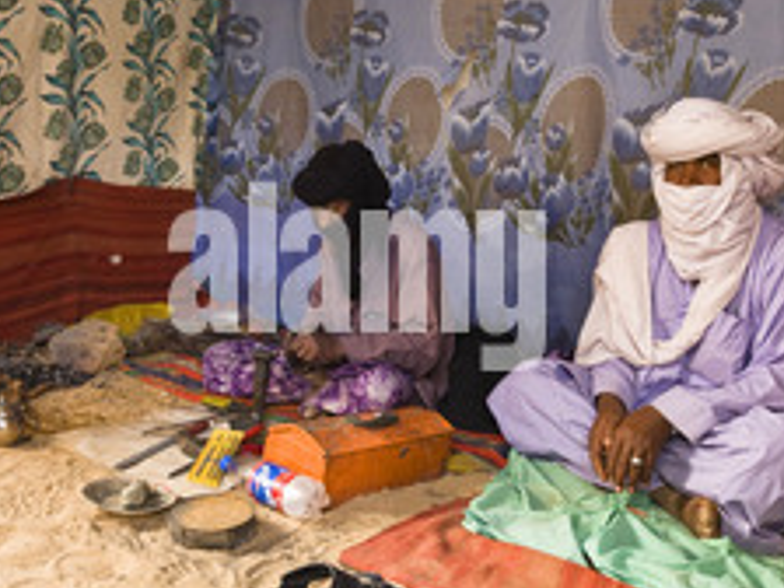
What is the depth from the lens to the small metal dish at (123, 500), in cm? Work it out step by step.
Edge pixels: (82, 492), (177, 501)
Real span parallel to the image plane ≈ 30.8 cm
Apparent span = √((177 − 82)² + (501 − 492)²) = 95 px
Focal length ≈ 760 px
Distance = focal length × real span ÷ apparent span = 760 × 30.8 ÷ 95 = 246.4 cm
